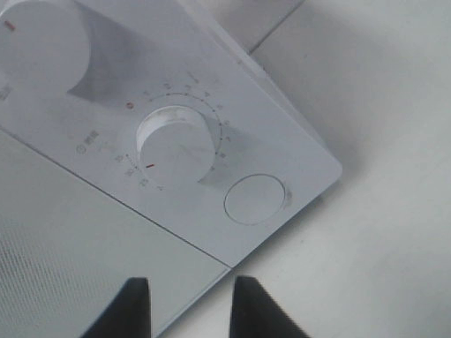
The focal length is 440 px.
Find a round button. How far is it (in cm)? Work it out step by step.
Location: (254, 198)
Edges: (227, 215), (280, 183)
Apparent size = sqrt((280 - 227)^2 + (215 - 183)^2) = 62 px
Physical size: about 3.5 cm
Distance from the camera = focal length * physical size / apparent size = 440 * 3.5 / 62 = 24.8 cm
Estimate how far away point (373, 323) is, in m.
0.206
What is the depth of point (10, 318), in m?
0.270
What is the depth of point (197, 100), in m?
0.209
